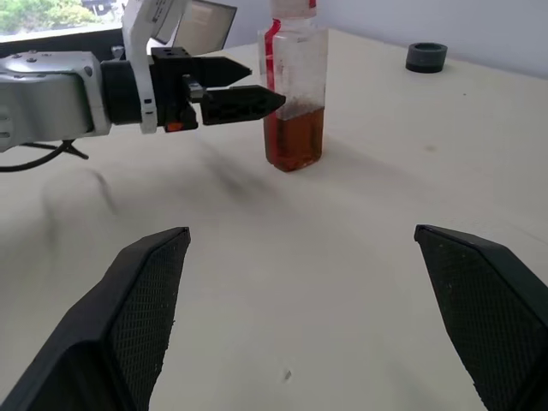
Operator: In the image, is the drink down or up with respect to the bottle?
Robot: down
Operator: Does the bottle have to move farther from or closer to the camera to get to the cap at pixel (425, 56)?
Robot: farther
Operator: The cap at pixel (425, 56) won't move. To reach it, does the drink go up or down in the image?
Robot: up
